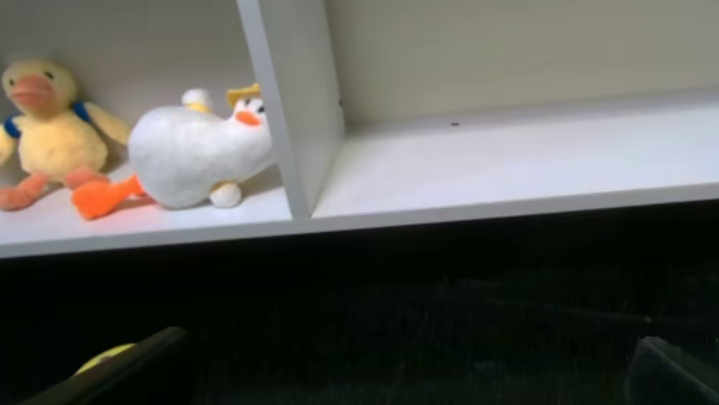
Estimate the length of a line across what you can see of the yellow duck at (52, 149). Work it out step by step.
Real span ≈ 11.3 cm
Edge pixels: (39, 197), (73, 77)
Span in the image = sqrt((73 - 39)^2 + (197 - 77)^2) = 125 px
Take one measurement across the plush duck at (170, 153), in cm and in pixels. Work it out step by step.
Real span ≈ 7.3 cm
Edge pixels: (167, 107), (175, 207)
Span in the image = sqrt((175 - 167)^2 + (207 - 107)^2) = 100 px
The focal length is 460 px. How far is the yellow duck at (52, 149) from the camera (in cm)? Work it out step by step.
Depth = focal length * real span / span in the image = 460 * 11.3 / 125 = 41.6 cm
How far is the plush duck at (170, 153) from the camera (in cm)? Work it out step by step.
Depth = focal length * real span / span in the image = 460 * 7.3 / 100 = 33.6 cm
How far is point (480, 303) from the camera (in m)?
0.350
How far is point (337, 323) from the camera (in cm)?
35.0
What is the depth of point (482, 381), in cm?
28.7
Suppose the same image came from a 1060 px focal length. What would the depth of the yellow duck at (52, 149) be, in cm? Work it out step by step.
Depth = focal length * real span / span in the image = 1060 * 11.3 / 125 = 95.8 cm
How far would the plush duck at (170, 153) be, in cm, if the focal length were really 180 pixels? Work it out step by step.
Depth = focal length * real span / span in the image = 180 * 7.3 / 100 = 13.1 cm
